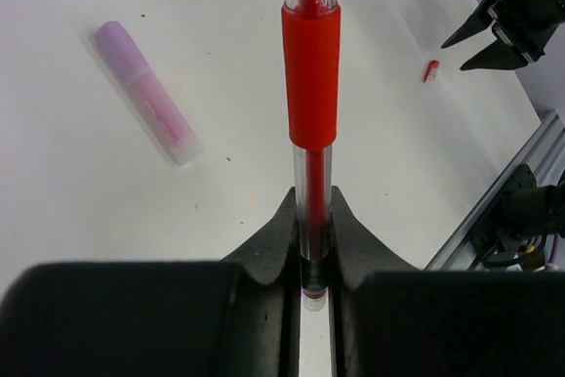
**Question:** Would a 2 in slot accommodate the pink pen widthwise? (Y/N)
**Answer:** Y

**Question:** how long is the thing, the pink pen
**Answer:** roughly 4.6 in

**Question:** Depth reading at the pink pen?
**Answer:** roughly 11.1 in

